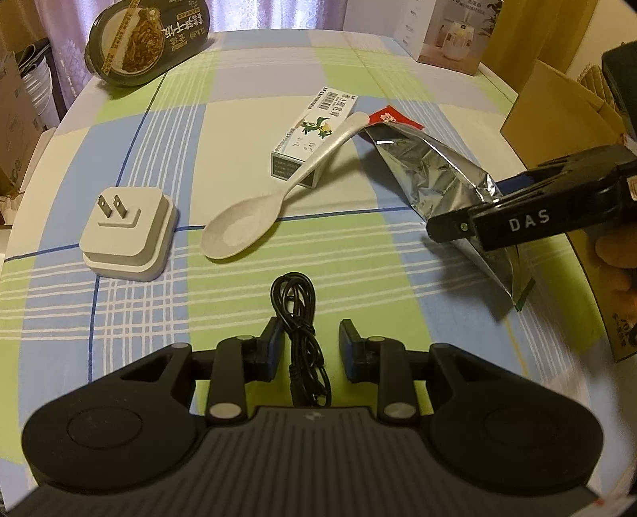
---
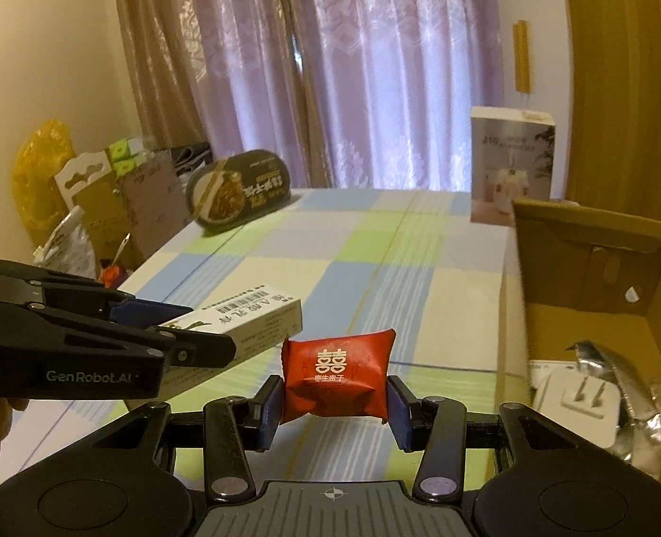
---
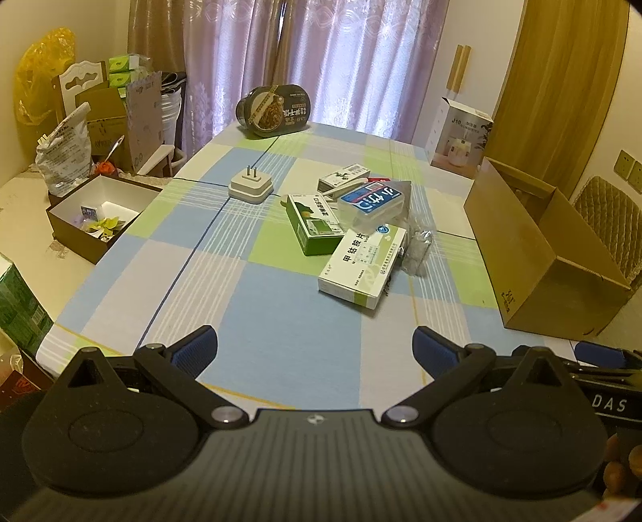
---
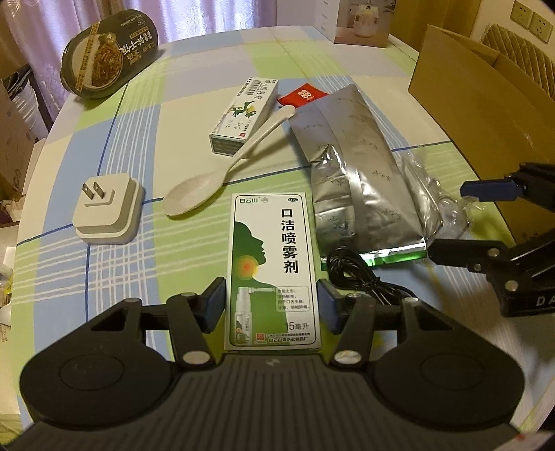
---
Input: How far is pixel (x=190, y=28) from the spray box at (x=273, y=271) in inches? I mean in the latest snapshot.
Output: 50.6 inches
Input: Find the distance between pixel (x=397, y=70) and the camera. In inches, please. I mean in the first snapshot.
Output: 14.6 inches
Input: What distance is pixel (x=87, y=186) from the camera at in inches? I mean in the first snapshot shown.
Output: 7.8 inches
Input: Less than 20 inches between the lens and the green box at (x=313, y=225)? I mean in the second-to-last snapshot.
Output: yes
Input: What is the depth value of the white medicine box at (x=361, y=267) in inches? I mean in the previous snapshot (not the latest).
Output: 13.6 inches
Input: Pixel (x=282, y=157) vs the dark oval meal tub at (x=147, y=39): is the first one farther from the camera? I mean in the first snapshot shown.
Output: no
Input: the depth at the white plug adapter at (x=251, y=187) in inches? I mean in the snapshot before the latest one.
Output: 17.8 inches
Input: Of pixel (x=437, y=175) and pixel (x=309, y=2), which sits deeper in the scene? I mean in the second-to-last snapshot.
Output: pixel (x=309, y=2)
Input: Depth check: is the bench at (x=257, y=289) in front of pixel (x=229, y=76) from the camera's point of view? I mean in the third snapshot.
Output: yes
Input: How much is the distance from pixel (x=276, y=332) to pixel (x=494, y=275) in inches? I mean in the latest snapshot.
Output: 4.8 inches
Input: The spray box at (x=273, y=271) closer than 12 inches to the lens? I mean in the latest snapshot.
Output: yes
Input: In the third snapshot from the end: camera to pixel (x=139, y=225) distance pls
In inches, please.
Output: 41.5 inches
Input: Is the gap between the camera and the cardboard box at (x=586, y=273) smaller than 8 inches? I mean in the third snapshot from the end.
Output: no
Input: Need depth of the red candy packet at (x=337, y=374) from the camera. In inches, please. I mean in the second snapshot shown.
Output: 5.4 inches
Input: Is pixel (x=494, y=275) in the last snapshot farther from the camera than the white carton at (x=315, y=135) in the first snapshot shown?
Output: no
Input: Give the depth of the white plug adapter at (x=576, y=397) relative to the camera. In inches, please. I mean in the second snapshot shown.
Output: 6.3 inches
